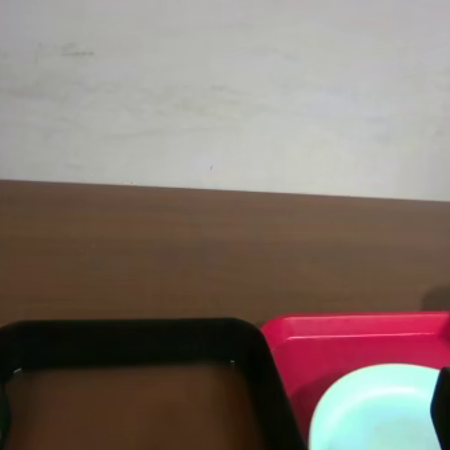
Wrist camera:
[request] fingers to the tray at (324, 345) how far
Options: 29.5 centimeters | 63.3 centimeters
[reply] 29.5 centimeters
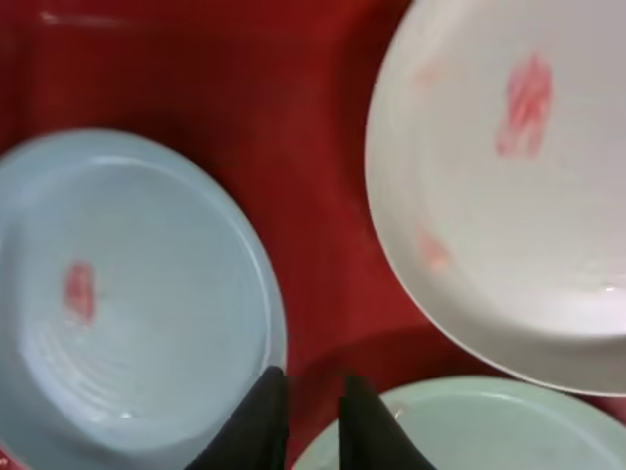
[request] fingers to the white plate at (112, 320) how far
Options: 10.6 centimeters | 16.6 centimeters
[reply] 16.6 centimeters
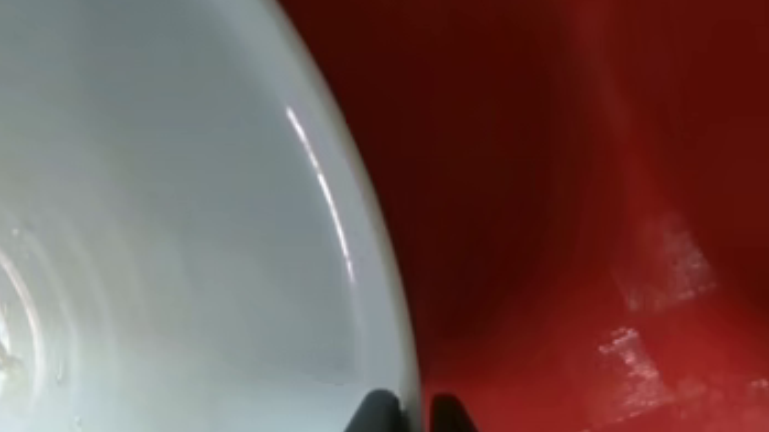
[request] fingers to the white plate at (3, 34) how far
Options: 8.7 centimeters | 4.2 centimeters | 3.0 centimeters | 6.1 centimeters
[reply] 8.7 centimeters
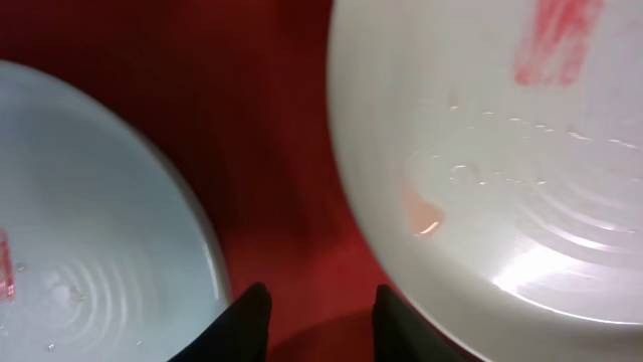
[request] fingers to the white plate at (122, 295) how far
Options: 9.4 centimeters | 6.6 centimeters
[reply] 9.4 centimeters
